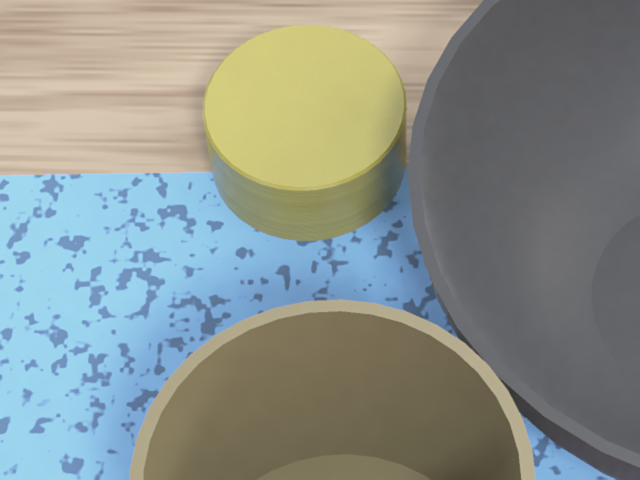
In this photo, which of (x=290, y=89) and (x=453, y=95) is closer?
(x=453, y=95)

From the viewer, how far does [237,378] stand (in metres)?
0.396

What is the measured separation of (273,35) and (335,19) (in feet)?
0.146

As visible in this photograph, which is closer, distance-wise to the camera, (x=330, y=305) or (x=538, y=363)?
(x=330, y=305)

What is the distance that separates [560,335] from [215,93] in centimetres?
11.9

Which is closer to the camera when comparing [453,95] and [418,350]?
[418,350]

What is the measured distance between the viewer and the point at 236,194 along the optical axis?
0.481 meters

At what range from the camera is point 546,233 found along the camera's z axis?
475 mm

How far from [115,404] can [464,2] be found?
0.563 ft

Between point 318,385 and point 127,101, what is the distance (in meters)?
0.143

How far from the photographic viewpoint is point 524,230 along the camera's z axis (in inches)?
18.52

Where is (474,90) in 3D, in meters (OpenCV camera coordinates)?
(0.041, -0.040, 0.454)

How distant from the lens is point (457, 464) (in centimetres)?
42.3

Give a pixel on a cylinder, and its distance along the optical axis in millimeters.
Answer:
[306,132], 474 millimeters

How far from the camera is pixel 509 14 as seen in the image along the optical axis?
17.81 inches

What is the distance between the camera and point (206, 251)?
0.488 metres

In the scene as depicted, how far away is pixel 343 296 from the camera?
47.9 cm

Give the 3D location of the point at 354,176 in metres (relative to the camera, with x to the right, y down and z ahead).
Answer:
(0.009, -0.017, 0.466)
